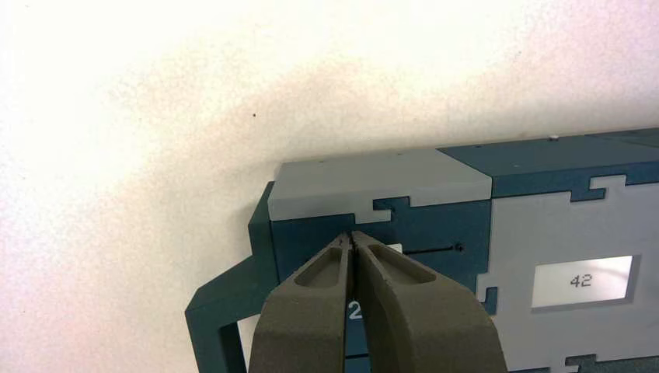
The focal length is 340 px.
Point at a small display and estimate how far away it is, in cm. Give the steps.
Location: (582, 281)
Edges: (534, 286), (628, 276)
Apparent size = sqrt((628 - 534)^2 + (286 - 276)^2) = 95 px
Real size: about 4.9 cm
Distance = focal length * real size / apparent size = 340 * 4.9 / 95 = 17.5 cm
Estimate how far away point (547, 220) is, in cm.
15.7
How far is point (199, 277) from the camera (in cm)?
25.3
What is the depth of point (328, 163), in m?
0.211
